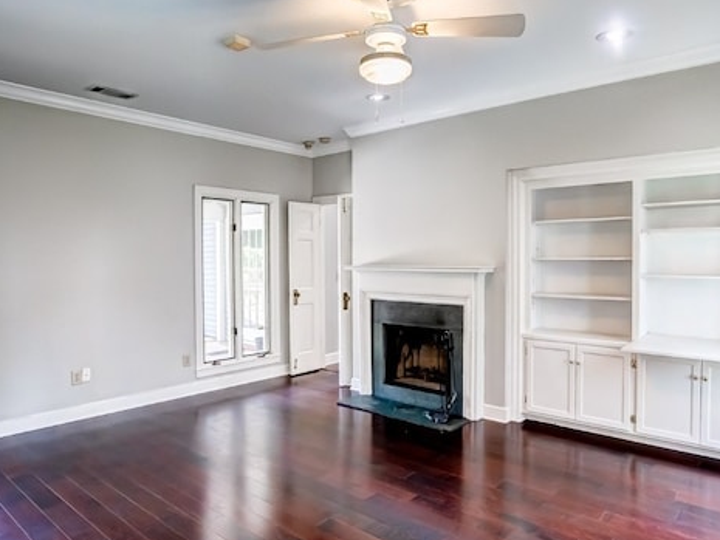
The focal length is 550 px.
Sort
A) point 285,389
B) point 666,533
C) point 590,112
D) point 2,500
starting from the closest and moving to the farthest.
point 666,533, point 2,500, point 590,112, point 285,389

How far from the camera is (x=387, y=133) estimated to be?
5467mm

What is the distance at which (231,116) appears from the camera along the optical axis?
17.5 feet

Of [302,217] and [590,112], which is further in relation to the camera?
[302,217]

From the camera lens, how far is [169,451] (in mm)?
4097

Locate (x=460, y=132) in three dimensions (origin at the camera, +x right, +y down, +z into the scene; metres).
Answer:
(0.90, -1.23, 4.88)

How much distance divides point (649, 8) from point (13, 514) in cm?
450

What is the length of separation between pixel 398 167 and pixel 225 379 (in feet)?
9.59

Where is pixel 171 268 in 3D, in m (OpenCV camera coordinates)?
(-1.87, -0.02, 5.56)

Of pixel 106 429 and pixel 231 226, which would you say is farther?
pixel 231 226

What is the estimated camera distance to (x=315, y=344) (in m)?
6.90

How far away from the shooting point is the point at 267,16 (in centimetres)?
314

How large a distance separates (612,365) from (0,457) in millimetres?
4508

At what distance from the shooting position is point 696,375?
364 centimetres

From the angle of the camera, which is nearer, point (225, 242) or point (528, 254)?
point (528, 254)

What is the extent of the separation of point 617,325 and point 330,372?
3525 mm

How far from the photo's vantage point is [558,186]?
14.5 feet

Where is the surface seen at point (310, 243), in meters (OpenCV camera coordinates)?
(-0.60, -0.33, 6.83)

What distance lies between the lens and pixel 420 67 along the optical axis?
394 cm

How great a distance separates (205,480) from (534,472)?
83.7 inches

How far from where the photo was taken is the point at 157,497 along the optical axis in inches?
131

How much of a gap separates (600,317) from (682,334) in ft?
2.02

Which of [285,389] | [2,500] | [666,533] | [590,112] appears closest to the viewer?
[666,533]
